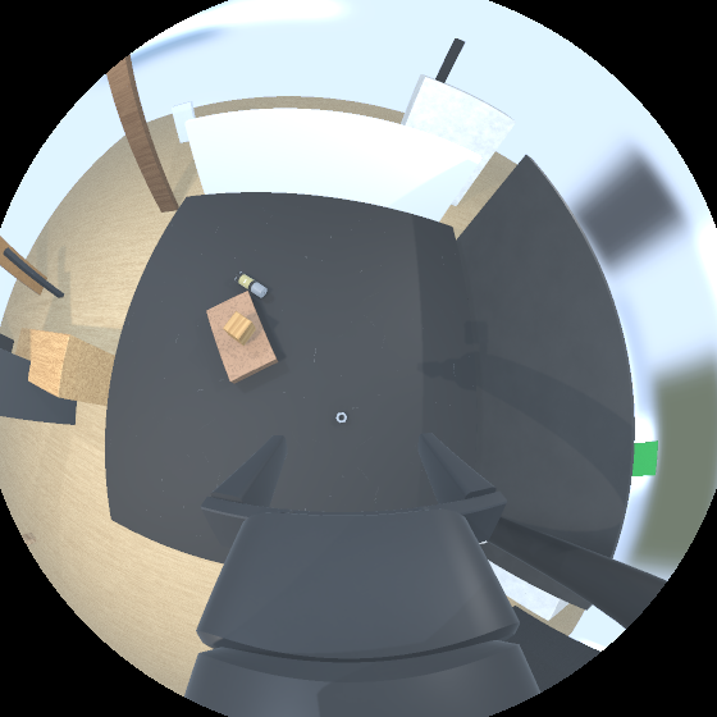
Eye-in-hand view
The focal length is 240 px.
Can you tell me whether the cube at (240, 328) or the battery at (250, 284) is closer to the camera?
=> The cube
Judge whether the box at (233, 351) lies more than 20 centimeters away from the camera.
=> Yes
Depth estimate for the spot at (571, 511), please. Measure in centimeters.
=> 19.8 centimeters
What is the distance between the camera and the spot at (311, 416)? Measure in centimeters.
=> 37.4 centimeters
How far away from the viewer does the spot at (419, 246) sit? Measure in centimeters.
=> 51.6 centimeters
